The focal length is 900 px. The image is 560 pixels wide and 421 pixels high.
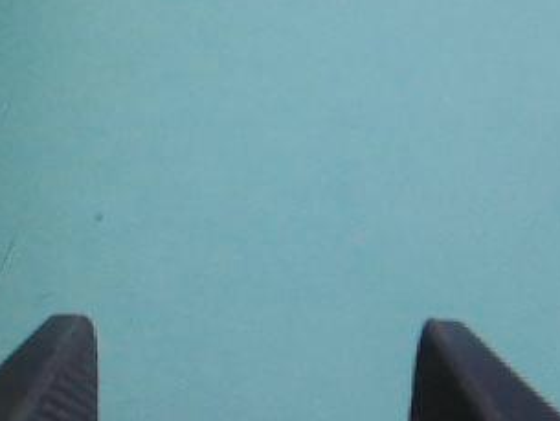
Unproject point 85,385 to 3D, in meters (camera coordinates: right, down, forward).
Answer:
(-0.024, 0.021, 0.112)

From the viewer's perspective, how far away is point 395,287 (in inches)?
15.18

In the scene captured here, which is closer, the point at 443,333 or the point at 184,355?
the point at 443,333

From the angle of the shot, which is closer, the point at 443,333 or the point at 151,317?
the point at 443,333

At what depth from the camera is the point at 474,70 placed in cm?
43.5

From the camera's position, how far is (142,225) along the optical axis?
37.7 centimetres

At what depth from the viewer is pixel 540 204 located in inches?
16.23

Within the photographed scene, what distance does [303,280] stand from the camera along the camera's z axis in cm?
38.0

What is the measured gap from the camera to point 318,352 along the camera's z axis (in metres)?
0.369

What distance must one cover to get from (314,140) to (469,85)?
83 millimetres

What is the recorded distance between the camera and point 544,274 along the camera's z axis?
399 millimetres

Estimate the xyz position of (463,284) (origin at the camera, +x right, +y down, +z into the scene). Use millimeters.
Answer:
(78, 31, 391)

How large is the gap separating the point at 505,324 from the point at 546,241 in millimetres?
44

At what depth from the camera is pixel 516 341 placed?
385 mm

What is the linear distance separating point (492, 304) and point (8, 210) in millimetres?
205

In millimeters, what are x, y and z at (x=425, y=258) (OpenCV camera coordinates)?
(62, 20, 393)

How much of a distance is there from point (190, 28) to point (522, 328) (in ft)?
0.651

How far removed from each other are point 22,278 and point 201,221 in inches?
2.98

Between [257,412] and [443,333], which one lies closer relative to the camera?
[443,333]

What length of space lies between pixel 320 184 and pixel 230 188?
0.040m

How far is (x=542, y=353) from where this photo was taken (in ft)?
1.263
